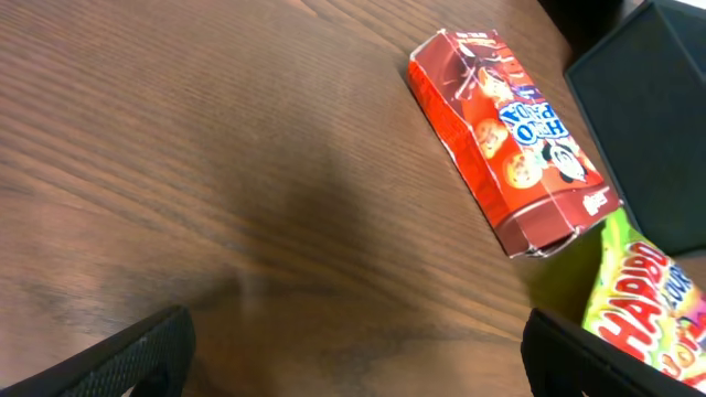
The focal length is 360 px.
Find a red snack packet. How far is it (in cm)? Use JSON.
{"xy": [545, 196], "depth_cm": 19.1}
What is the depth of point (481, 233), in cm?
22.3
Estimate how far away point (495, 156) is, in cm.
20.7
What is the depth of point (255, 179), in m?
0.187
